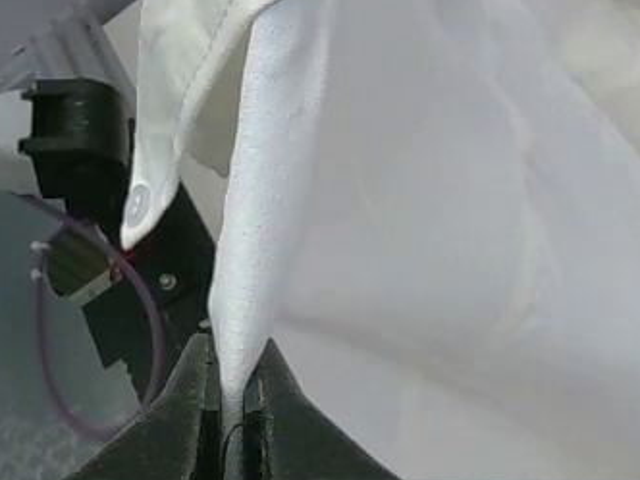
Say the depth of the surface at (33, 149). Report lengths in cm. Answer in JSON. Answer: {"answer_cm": 51.1}
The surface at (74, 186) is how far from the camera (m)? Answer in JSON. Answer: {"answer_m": 0.544}
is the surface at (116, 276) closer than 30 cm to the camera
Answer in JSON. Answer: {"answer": false}
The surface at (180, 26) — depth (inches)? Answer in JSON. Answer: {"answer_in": 5.4}
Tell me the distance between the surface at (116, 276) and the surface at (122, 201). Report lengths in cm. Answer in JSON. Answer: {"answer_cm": 8.4}
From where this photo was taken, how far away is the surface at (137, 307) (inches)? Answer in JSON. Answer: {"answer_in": 24.0}
